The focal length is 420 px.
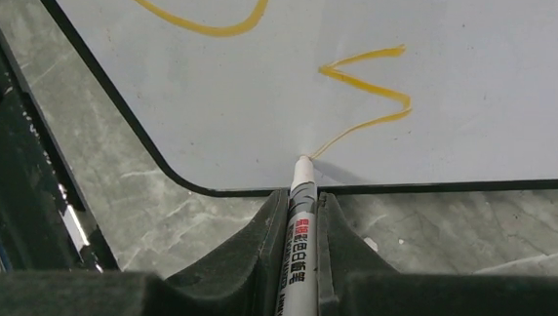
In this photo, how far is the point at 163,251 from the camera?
0.26 m

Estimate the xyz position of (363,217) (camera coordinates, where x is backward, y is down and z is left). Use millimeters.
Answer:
(-215, 30, -44)

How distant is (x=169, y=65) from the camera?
166 millimetres

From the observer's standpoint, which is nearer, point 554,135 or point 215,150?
point 554,135

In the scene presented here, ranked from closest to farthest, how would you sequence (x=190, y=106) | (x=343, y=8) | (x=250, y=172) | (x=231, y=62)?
(x=343, y=8), (x=231, y=62), (x=190, y=106), (x=250, y=172)

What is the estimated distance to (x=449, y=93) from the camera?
0.15 m

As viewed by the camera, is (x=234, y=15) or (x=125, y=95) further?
(x=125, y=95)

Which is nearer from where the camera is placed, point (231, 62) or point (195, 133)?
point (231, 62)

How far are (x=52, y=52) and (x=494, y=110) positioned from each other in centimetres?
29.8

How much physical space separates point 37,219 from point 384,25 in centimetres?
26.3

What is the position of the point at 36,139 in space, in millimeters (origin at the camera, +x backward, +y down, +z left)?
(-306, -13, 165)

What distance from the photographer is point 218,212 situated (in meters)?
0.25

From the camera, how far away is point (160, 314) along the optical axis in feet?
0.14

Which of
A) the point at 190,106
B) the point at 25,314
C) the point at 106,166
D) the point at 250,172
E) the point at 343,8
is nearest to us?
the point at 25,314

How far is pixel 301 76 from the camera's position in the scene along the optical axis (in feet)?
0.51

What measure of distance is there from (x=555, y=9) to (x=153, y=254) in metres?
0.23

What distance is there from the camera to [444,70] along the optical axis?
14.0cm

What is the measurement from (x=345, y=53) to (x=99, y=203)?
0.667 feet

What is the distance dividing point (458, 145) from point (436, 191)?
0.03 m

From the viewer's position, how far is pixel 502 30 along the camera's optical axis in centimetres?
12.6

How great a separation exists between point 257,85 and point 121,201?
15.2 cm

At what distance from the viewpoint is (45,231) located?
0.29 m

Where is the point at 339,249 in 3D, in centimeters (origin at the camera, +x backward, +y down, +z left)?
(-9.4, 2.0, -1.4)
